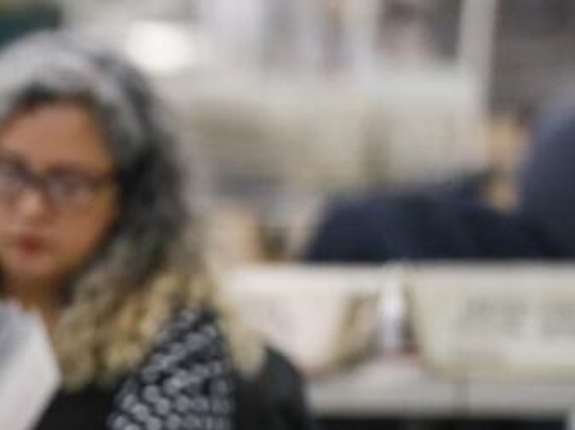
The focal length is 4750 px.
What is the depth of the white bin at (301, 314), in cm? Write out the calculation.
Edges: (225, 301), (405, 301)
Real span ≈ 26.1 cm
Span in pixels = 405 − 225 = 180 px
Depth = focal length × real span ÷ span in pixels = 4750 × 26.1 ÷ 180 = 688.8 cm
